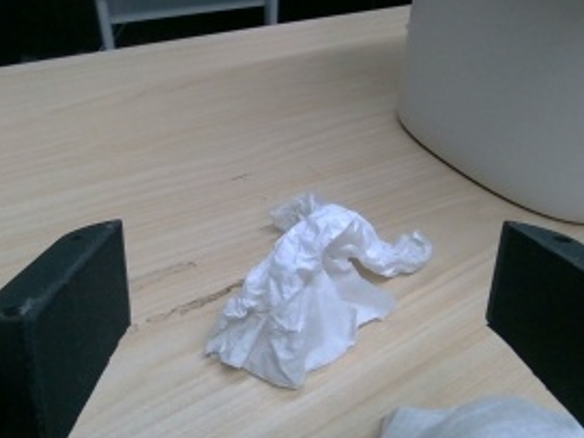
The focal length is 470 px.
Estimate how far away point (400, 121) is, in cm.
35.0
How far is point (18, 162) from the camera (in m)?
0.299
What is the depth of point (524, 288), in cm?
8.9
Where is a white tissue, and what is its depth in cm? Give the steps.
Position in the image: (303, 303)
Edge pixels: (276, 383), (360, 215)
Span in the image = √((360 - 276)² + (383 - 215)²) = 188 px
Physical span ≈ 7.5 cm
Depth = focal length × physical span / span in the image = 470 × 7.5 / 188 = 18.8 cm
